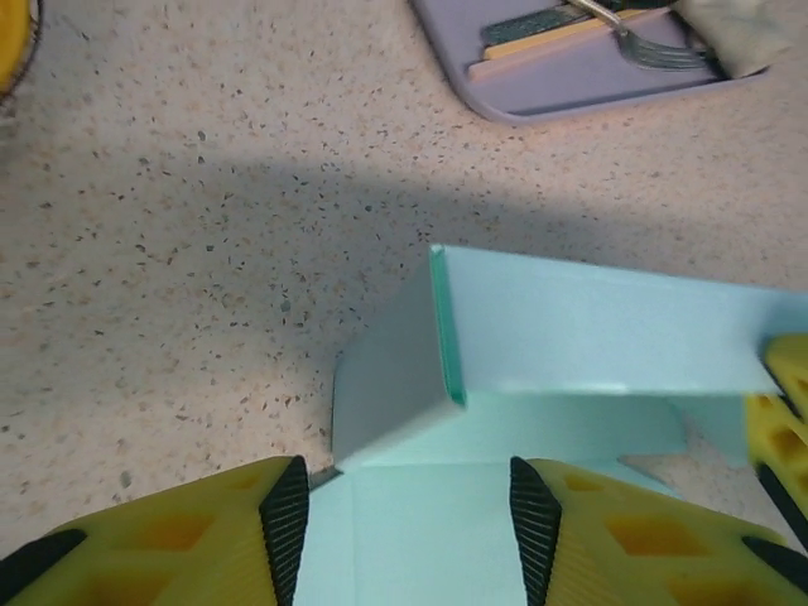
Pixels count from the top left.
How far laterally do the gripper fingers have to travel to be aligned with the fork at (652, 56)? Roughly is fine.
Right: 166mm.
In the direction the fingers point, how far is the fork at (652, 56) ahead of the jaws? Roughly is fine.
316mm.
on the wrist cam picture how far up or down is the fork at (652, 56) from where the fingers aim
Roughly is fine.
Up: 72mm.
